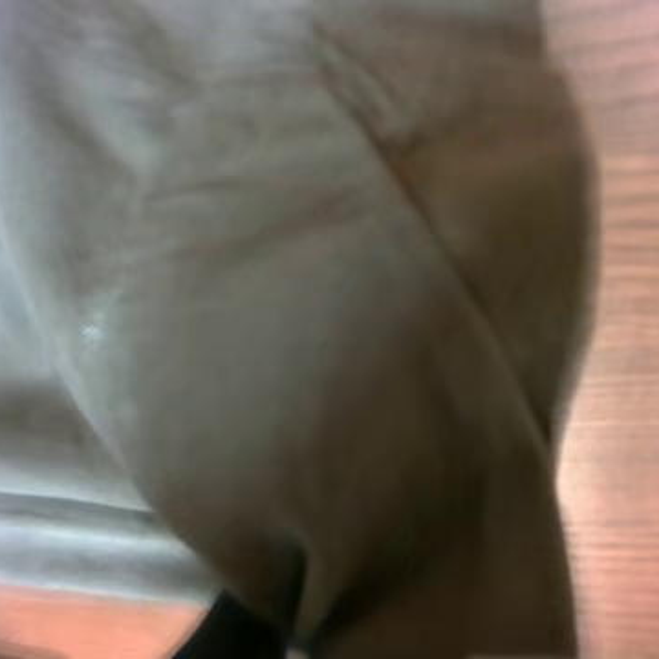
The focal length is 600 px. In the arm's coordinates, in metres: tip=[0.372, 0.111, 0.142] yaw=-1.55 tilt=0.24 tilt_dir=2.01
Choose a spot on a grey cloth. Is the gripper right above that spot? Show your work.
Grey cloth: at (156, 264)
Going straight down, the gripper lands at: (398, 227)
Error right in the picture ≈ -0.098 m
Error up in the picture ≈ -0.024 m
Picture right, in the arm's axes = (cos(yaw), sin(yaw)) = (cos(-1.55), sin(-1.55)) = (0.021, -1.000)
Picture up, in the arm's axes = (-sin(yaw), cos(yaw)) = (1.000, 0.021)
Move = error right × picture right + error up × picture up = -0.098 × (0.021, -1.000) + (-0.024) × (1.000, 0.021) = (-0.026, 0.097) m
New position = tip + move = (0.372, 0.111) + (-0.026, 0.097) = (0.346, 0.208) m
Distance to move = √((-0.026)² + 0.097²) = 0.100 m
Lined up (within 0.02 m)? 0.100 ≥ 0.02, so no
